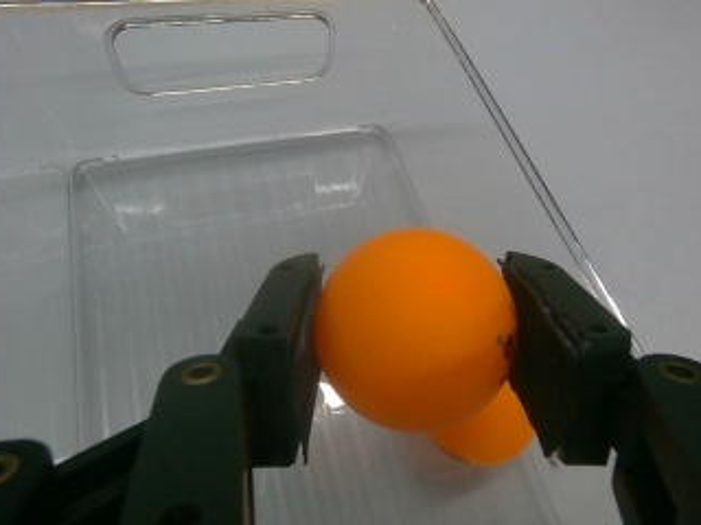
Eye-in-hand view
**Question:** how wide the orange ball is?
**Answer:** It measures about 3.6 cm.

